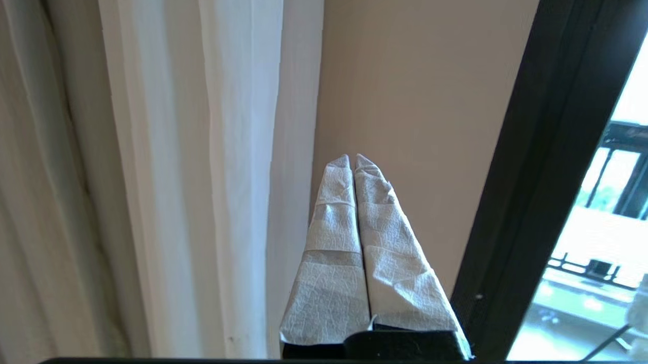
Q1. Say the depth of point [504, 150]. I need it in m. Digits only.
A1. 0.464

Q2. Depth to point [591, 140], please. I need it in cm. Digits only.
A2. 42.1

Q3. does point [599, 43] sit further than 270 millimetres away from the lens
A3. Yes

